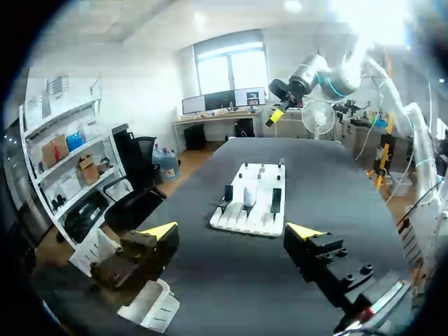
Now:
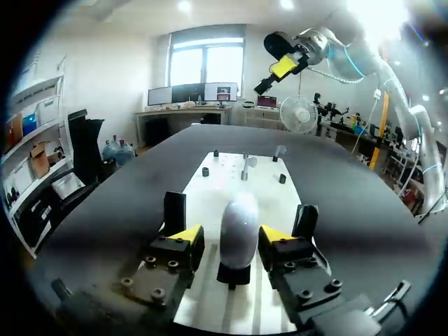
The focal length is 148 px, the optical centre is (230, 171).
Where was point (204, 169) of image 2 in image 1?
[239, 174]
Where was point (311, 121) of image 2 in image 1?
[328, 123]
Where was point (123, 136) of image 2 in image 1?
[164, 143]
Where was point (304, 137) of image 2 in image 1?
[315, 144]
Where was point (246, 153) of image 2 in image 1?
[262, 164]
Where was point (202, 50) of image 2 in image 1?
[226, 57]
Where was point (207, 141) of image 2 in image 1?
[241, 154]
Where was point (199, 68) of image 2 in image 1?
[226, 75]
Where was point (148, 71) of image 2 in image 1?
[178, 82]
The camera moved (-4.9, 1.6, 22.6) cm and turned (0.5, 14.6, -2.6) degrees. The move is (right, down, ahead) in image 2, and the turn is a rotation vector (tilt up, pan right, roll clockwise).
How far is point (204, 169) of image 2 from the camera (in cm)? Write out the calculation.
In image 1: (239, 174)
Lens distortion: small
Without the rotation = (239, 174) rotated by (-0.5, -14.6, 2.6) degrees = (201, 175)
Disparity in y = 175 − 169 = 6 px, too small to triangulate
Estimated depth ≈ 22.8 cm
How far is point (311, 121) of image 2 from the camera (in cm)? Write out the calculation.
In image 1: (328, 123)
Lens distortion: too large to triangulate
Estimated depth ≈ 102.3 cm
